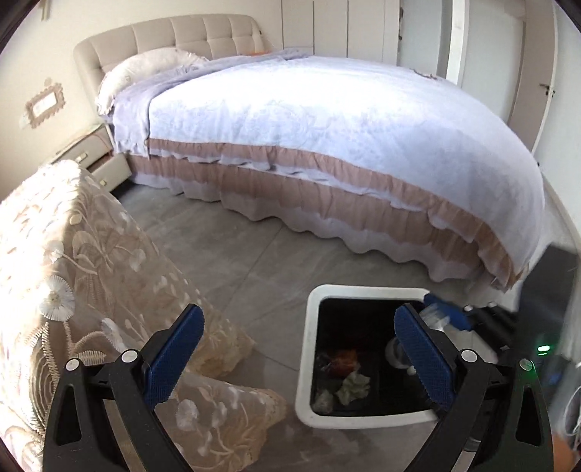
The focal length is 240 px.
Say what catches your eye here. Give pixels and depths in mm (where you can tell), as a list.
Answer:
- large bed (335, 140): 503 mm
- bottle (400, 351)
- lace-covered table (66, 274)
- white-rimmed trash bin (310, 355): 267 mm
- nightstand (105, 159): 918 mm

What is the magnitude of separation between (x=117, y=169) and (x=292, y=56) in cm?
147.2

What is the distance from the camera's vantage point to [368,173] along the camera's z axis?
0.51 meters

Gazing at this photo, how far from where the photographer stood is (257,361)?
51.9cm

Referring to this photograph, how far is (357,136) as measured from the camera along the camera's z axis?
47.0cm

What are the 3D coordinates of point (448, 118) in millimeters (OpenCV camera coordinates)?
(336, -256, 375)

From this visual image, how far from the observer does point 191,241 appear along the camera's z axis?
2.671 ft

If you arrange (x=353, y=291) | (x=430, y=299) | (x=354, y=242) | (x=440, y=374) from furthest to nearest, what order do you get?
1. (x=354, y=242)
2. (x=353, y=291)
3. (x=430, y=299)
4. (x=440, y=374)

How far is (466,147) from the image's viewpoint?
352mm

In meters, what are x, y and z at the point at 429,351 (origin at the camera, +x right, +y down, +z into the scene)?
(0.052, 0.043, 0.070)

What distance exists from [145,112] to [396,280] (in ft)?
3.65

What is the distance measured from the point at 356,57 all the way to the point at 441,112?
104.41 inches

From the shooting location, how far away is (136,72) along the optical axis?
893mm

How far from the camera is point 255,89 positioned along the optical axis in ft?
1.76

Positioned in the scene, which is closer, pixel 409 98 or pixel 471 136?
pixel 471 136

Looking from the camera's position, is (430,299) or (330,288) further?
(330,288)

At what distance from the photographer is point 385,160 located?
1.532 feet

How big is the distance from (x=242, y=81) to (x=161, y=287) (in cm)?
63.3
